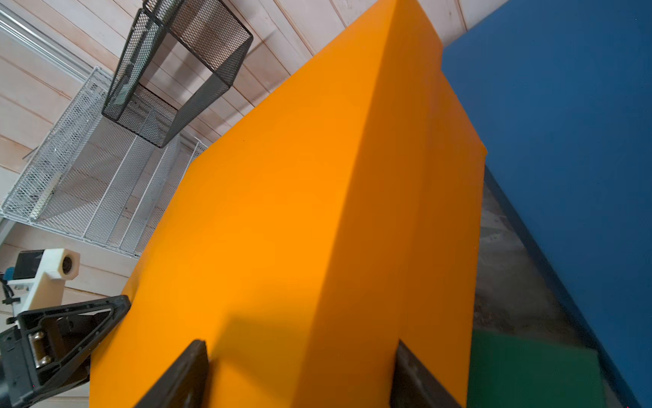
nearer item, the surface at (44, 33) vs the surface at (187, 406) = surface at (187, 406)
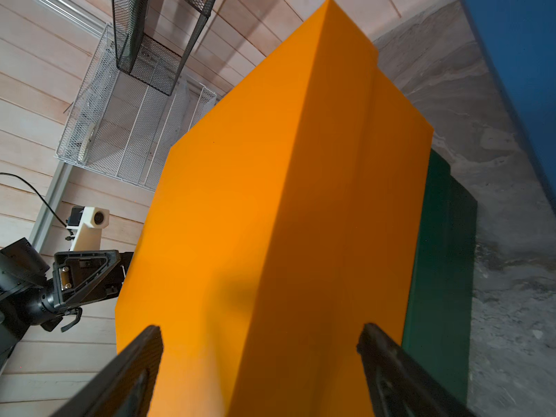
nearer item, the surface at (341, 159) vs the surface at (0, 327) = surface at (341, 159)
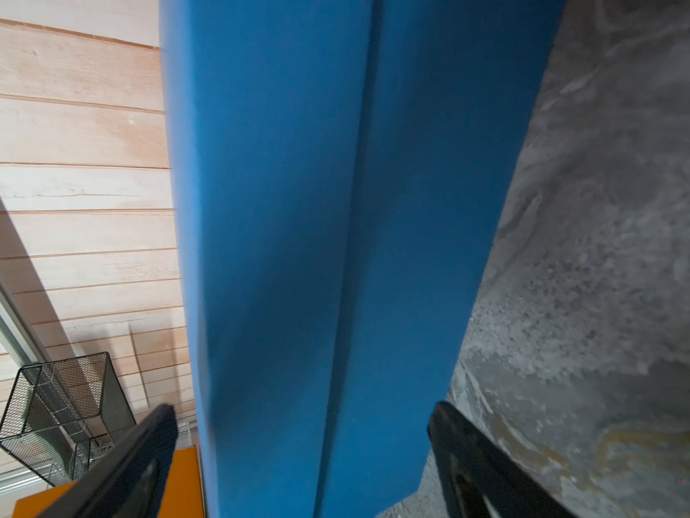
nearer item, the surface at (211, 388) vs the surface at (183, 360) = surface at (211, 388)
